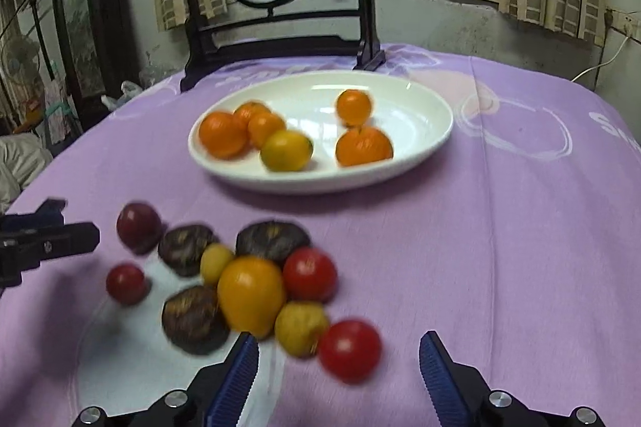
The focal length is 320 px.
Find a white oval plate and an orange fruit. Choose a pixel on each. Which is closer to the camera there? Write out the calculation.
White oval plate: at (410, 112), depth ≈ 30.9 cm
Orange fruit: at (368, 144), depth ≈ 21.4 cm
Depths: 21.4 < 30.9
Closer to the camera: orange fruit
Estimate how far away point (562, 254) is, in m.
0.181
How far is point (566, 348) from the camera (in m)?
0.139
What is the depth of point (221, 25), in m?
0.434
